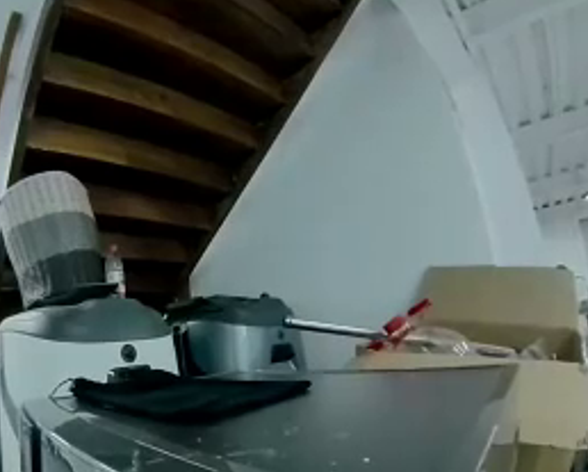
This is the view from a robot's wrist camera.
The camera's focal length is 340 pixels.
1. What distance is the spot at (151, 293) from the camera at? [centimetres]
207.3 cm
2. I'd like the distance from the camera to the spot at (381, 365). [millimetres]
828 mm
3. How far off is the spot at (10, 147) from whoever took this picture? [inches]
42.4 in
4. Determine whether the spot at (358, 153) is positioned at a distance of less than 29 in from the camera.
No
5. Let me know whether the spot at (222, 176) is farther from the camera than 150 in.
No
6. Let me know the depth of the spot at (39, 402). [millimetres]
380 mm
